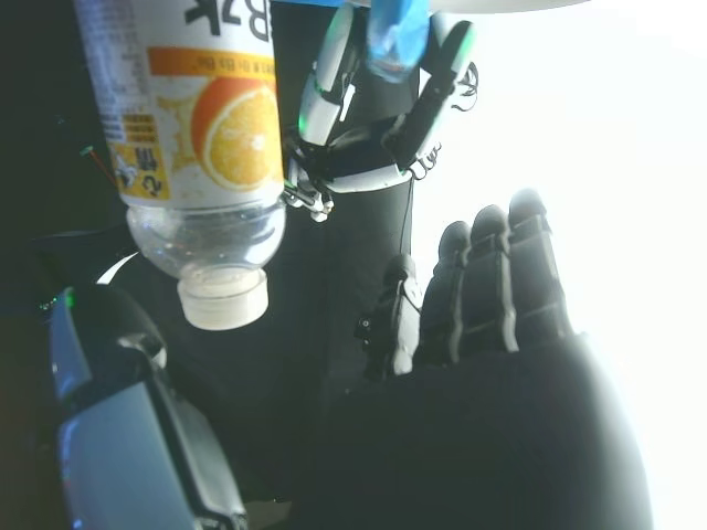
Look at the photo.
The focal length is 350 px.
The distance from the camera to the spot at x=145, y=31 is 9.2 centimetres.
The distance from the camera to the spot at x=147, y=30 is 9.2 centimetres.
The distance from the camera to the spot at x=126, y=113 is 10.2 centimetres.
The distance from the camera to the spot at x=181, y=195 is 11.3 centimetres.
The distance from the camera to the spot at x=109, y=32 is 9.3 centimetres.
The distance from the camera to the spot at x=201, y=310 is 14.9 centimetres.
